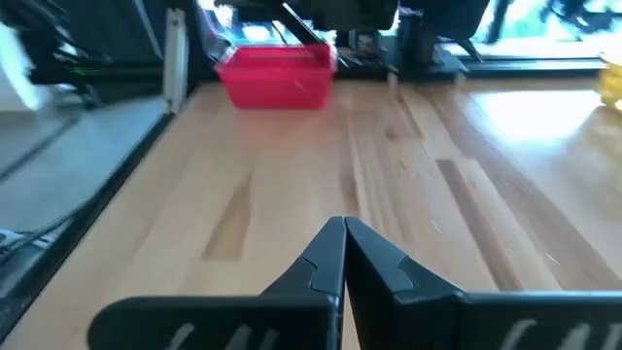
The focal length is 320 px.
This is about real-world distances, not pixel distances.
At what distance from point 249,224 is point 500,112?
355 mm

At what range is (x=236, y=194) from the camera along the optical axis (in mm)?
289

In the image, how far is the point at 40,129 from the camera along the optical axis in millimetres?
2058

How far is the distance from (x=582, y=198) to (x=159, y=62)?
592mm

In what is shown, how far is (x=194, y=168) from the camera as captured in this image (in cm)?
32.3

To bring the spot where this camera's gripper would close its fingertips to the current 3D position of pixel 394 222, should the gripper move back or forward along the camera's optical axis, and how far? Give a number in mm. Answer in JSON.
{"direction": "forward", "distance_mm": 152}

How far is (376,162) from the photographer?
32.7cm

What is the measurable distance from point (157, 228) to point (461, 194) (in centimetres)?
26.5

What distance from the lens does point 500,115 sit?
0.407 meters

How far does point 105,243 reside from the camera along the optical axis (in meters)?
0.245

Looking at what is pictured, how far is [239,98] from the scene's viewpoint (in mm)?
415

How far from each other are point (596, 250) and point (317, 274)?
27.2 centimetres

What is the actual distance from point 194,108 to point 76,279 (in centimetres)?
27.0

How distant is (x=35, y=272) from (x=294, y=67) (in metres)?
0.388

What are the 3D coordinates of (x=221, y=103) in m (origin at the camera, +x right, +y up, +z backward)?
(-0.135, 0.101, -0.443)

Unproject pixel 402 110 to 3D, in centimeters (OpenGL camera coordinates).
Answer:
(11.5, 8.7, -42.1)

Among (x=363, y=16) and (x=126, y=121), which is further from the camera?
(x=126, y=121)

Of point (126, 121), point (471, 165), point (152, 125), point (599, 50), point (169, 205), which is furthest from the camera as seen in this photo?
point (126, 121)

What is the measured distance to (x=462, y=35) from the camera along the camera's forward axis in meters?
0.444

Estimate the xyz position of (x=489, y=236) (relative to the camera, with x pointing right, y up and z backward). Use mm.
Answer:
(136, -48, -247)

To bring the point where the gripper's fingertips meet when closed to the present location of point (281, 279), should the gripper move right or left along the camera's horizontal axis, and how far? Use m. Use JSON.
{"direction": "left", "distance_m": 0.018}

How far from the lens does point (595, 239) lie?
0.798ft

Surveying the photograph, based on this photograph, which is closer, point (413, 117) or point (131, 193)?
point (131, 193)

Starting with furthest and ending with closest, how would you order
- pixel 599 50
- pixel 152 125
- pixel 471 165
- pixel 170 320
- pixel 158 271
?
1. pixel 599 50
2. pixel 152 125
3. pixel 471 165
4. pixel 158 271
5. pixel 170 320

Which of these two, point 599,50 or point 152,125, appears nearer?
point 152,125

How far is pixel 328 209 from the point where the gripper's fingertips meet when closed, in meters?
0.164

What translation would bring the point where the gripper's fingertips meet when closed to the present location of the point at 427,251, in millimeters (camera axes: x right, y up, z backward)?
(72, -39, -128)
